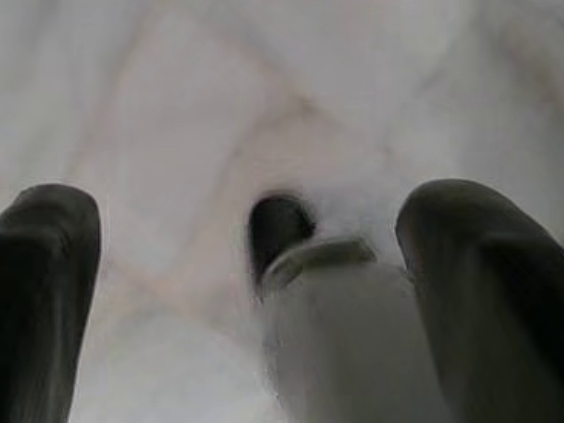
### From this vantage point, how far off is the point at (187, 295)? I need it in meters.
Looks like 0.639 meters.

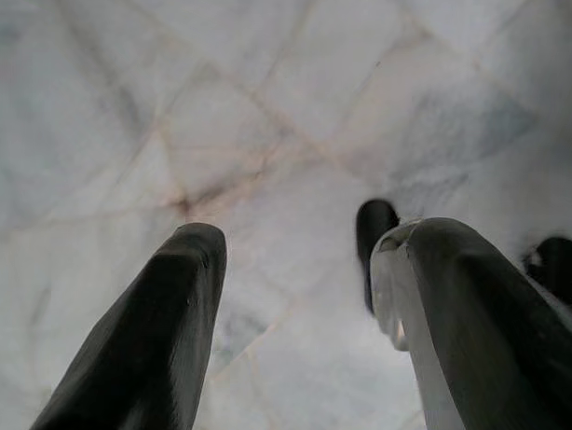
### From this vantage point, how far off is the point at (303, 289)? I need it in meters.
Looks like 0.638 meters.

